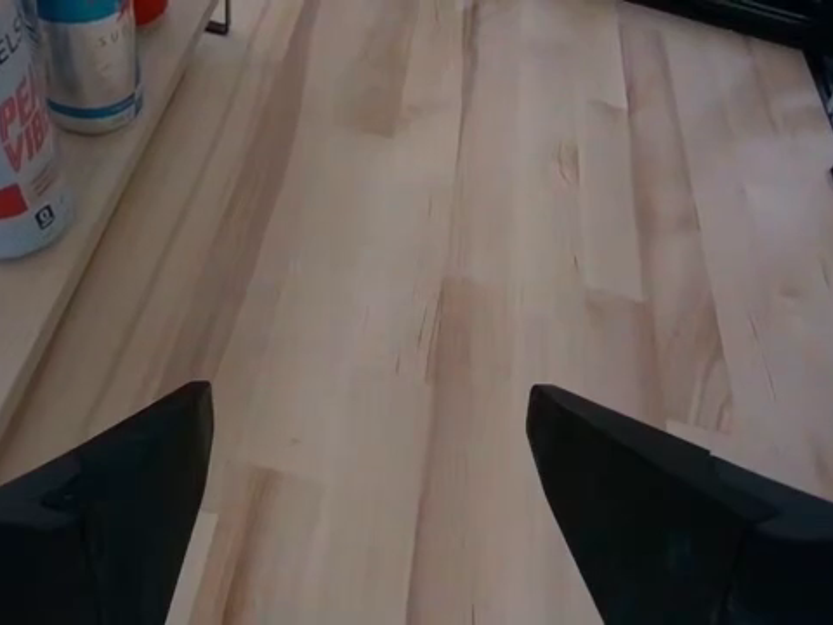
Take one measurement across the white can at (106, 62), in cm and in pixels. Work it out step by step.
Physical span: about 4.2 cm
Endpoints: (48, 68), (138, 59)
Apparent span = sqrt((138 - 48)^2 + (68 - 59)^2) = 90 px
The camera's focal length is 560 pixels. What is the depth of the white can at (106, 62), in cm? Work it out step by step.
Depth = focal length * physical span / apparent span = 560 * 4.2 / 90 = 26.1 cm
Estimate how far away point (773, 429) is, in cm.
33.1
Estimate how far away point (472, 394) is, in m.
0.31
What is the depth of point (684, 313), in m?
0.36
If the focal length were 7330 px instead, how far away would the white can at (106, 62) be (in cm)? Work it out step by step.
Depth = focal length * physical span / apparent span = 7330 * 4.2 / 90 = 342.1 cm
